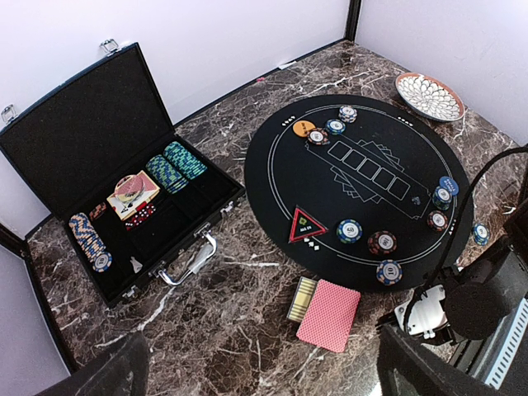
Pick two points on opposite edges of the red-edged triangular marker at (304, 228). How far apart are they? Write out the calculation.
Physical size ≈ 5.3 cm
Edge pixels: (294, 242), (313, 217)
Apparent size = √((313 - 294)² + (242 - 217)²) = 31 px
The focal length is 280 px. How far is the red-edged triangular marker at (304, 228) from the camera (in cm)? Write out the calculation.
Depth = focal length × physical size / apparent size = 280 × 5.3 / 31 = 47.9 cm
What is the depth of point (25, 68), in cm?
31.5
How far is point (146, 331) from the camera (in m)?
0.377
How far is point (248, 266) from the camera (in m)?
0.433
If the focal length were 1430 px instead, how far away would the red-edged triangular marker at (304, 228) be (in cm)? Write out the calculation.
Depth = focal length × physical size / apparent size = 1430 × 5.3 / 31 = 244.5 cm
